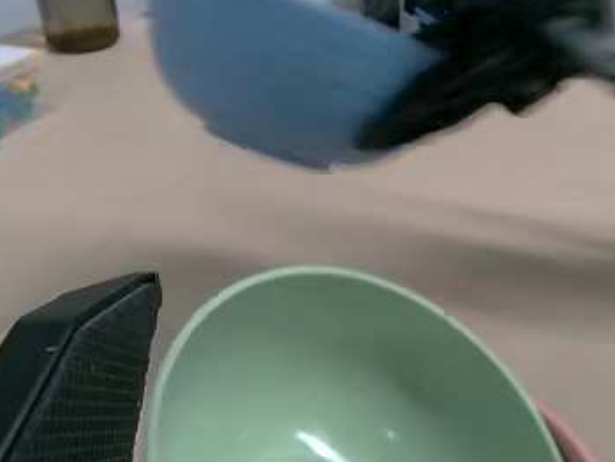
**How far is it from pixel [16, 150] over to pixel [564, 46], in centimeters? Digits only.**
43.9

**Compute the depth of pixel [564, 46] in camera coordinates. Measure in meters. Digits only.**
0.266

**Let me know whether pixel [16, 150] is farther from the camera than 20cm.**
Yes.

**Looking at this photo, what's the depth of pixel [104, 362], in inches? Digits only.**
3.2

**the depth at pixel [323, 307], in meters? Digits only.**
0.238

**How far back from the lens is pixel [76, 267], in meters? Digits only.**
0.416

